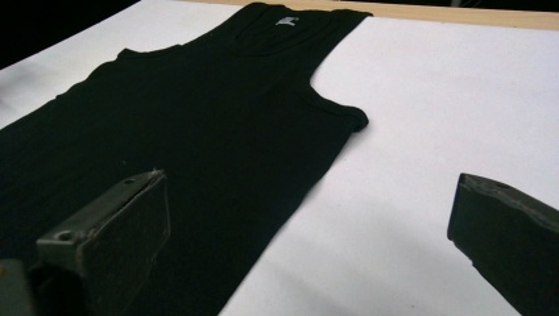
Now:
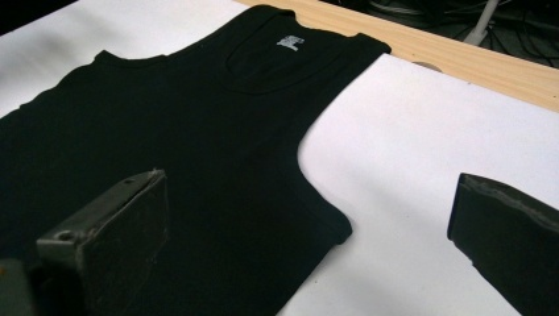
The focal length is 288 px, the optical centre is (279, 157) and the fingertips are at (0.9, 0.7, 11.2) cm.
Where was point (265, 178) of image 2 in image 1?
[287, 101]
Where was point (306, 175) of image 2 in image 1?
[322, 95]
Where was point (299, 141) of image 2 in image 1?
[310, 76]
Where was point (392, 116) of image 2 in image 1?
[384, 51]
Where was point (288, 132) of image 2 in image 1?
[298, 72]
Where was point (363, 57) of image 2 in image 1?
[350, 20]
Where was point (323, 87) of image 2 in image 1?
[322, 42]
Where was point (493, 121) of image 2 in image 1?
[471, 41]
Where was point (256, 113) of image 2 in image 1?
[268, 66]
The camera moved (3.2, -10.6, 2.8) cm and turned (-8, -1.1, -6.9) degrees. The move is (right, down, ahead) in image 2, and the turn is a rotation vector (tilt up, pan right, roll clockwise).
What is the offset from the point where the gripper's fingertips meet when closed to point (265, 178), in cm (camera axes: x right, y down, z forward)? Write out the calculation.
Match in image 1: (287, 101)
Lens distortion: small
Corrected for the turn = (287, 101) rotated by (8, 1.1, 6.9) degrees = (302, 60)
Disparity in y = 60 − 178 = -118 px
Pixels from centre = 60 − 157 = -97 px
Depth = (focal length × move down − pixels from centre × move ahead) / disparity = (288 × (-10.6) − (-97) × 2.8) / (-118) = (-3052.8 − (-271.6)) / (-118) = -2781.2 / (-118) = 23.6 cm
Right of the camera = (x − centre x) × depth / focal length = (265 − 279) × 23.6 / 288 = -1.1 cm
Down from the camera = (y − centre y) × depth / focal length = (178 − 157) × 23.6 / 288 = 1.7 cm
From the fingertips = (right, down, depth) − fingertips = (-1.1, 1.7, 23.6) − (0.9, 0.7, 11.2) = (-2.0, 1.0, 12.4) cm
Between the fingers? no
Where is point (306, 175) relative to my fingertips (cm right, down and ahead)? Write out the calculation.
Match in image 1: (322, 95)
Lens distortion: small
Corrected for the turn = (322, 95) rotated by (8, 1.1, 6.9) degrees = (339, 57)
Disparity in y = 57 − 175 = -118 px
Pixels from centre = 57 − 157 = -100 px
Depth = (focal length × move down − pixels from centre × move ahead) / disparity = (288 × (-10.6) − (-100) × 2.8) / (-118) = (-3052.8 − (-280)) / (-118) = -2772.8 / (-118) = 23.5 cm
Right of the camera = (x − centre x) × depth / focal length = (306 − 279) × 23.5 / 288 = 2.2 cm
Down from the camera = (y − centre y) × depth / focal length = (175 − 157) × 23.5 / 288 = 1.5 cm
From the fingertips = (right, down, depth) − fingertips = (2.2, 1.5, 23.5) − (0.9, 0.7, 11.2) = (1.3, 0.8, 12.3) cm
Between the fingers? no
